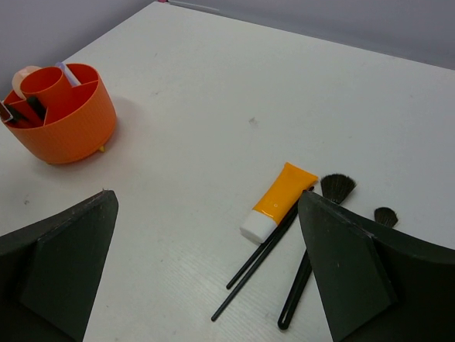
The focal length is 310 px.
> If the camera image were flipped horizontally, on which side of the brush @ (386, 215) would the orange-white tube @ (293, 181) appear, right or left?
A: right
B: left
A
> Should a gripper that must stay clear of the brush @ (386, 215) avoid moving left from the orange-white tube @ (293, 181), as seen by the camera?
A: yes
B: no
B
